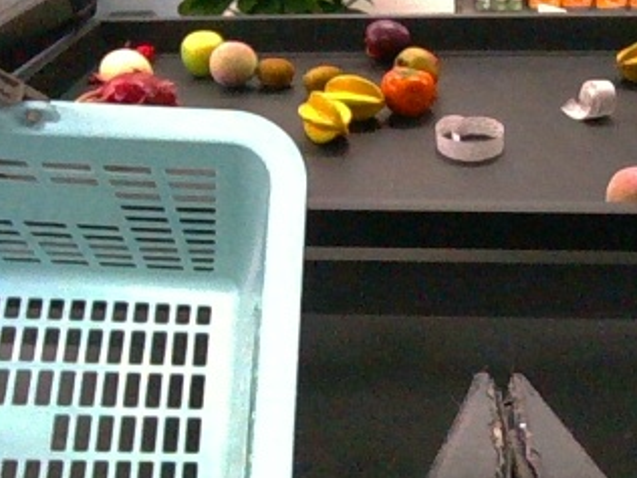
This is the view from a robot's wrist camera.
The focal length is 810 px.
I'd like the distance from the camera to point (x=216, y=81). 143.1cm
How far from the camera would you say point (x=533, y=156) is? 109.6cm
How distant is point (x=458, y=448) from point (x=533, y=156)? 106.2cm
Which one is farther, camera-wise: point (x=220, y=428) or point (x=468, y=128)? Point (x=468, y=128)
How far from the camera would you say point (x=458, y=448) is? 8.2cm
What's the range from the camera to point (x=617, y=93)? 123.3cm
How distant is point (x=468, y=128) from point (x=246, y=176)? 77.9cm
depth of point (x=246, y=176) 42.1cm
